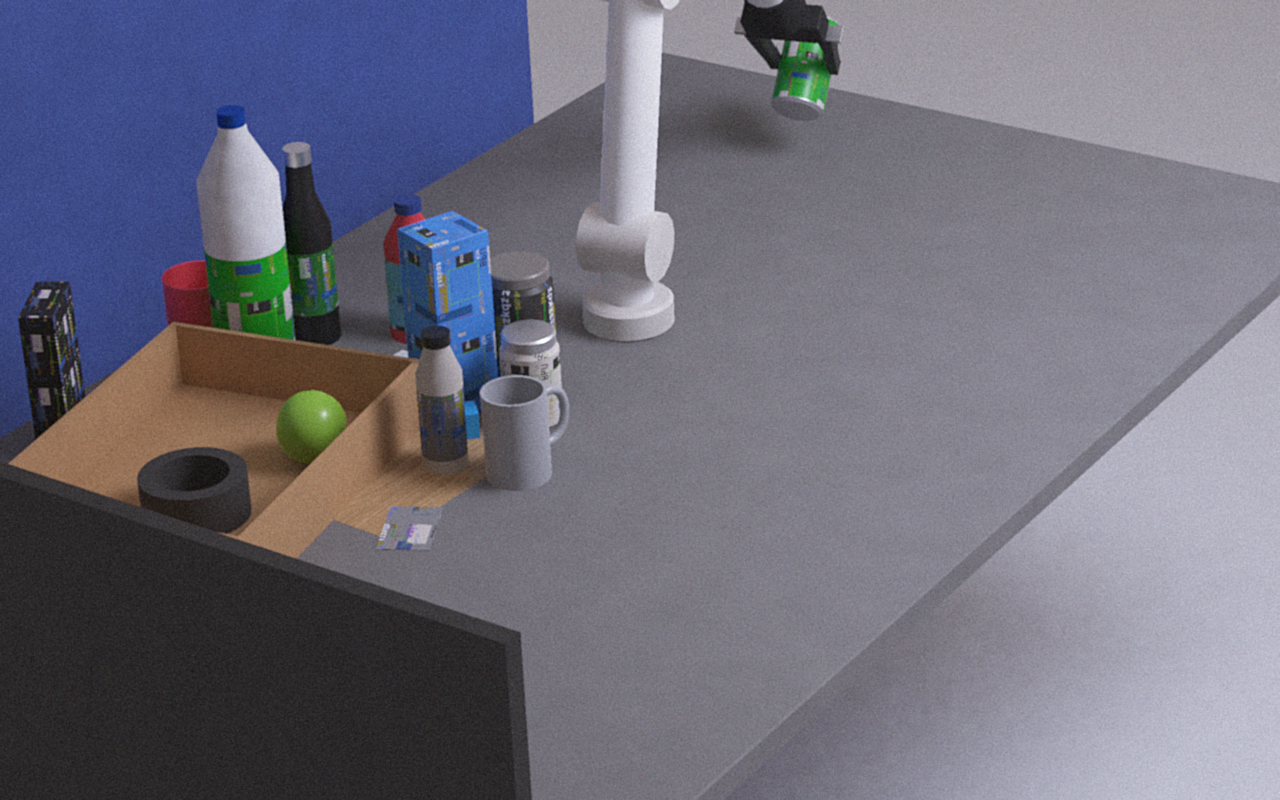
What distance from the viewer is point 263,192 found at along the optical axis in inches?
138.17

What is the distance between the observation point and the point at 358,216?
434.3 cm

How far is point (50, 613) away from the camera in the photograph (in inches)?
112.39

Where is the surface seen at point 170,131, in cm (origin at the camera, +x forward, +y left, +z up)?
(398.8, 56.7, 32.4)

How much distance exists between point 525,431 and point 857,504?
344mm

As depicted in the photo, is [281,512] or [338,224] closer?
[281,512]

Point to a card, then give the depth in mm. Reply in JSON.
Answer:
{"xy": [409, 528], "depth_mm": 3316}

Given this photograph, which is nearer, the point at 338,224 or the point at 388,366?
the point at 388,366

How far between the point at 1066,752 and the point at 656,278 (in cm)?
100.8

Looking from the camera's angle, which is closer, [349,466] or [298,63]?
[349,466]

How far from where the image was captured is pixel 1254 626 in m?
4.523

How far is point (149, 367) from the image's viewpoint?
11.622 feet

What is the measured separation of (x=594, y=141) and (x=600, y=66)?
2291 millimetres

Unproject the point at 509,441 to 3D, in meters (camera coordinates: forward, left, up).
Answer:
(3.351, 0.133, -0.042)

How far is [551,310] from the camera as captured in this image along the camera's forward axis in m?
3.526

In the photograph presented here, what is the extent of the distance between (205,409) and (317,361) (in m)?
0.137

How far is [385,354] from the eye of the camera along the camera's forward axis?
3499 mm

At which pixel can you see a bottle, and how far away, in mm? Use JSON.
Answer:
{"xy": [244, 233], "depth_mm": 3519}

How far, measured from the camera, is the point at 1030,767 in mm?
4244
